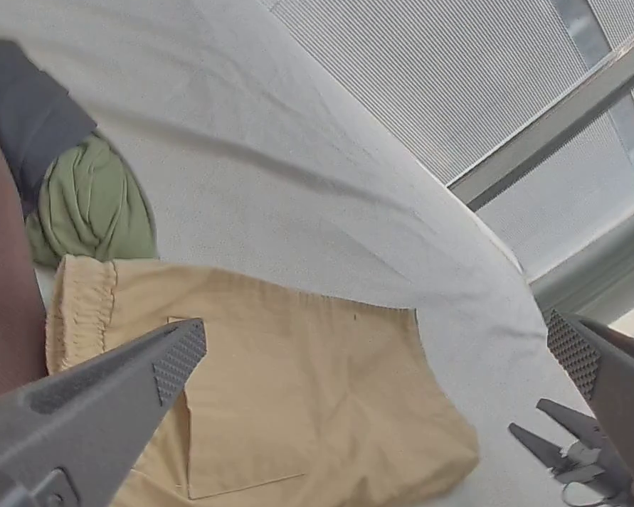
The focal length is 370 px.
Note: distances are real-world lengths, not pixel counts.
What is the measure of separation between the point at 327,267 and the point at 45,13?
0.47 m

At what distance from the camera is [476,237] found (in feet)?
4.08

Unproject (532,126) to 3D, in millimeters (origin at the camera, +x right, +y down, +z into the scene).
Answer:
(885, -479, 1290)

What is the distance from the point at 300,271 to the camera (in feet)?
1.54

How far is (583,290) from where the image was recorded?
1.69 m

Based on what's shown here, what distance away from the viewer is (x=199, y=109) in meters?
0.47

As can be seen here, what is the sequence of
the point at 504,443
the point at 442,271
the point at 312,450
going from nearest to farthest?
the point at 312,450
the point at 504,443
the point at 442,271

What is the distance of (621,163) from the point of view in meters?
1.29

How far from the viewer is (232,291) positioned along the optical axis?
0.33 m

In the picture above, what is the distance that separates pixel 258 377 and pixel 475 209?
1371 mm

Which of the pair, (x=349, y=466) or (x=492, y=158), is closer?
(x=349, y=466)

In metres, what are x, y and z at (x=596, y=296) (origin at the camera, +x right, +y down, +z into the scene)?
(1.487, 0.328, 1.724)

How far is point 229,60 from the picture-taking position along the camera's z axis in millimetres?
590

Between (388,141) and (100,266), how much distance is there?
1.02 m

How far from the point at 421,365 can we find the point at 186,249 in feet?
1.22

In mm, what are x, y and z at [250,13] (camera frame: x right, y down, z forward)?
(-186, -580, 788)

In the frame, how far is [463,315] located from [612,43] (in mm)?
1285

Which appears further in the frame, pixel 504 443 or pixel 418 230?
pixel 418 230

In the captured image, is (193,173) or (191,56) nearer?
(193,173)

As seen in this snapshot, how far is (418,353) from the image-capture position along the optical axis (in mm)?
546

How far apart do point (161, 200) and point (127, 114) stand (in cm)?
10.5

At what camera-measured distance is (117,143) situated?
1.133 feet

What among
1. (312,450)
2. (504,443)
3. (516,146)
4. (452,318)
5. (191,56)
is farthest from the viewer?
(516,146)
